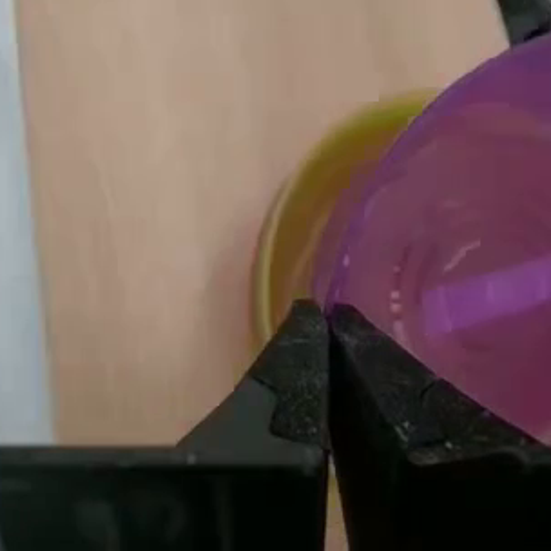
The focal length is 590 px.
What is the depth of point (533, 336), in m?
0.153
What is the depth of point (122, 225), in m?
0.206
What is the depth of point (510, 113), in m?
0.143
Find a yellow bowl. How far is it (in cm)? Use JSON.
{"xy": [361, 136], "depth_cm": 20.9}
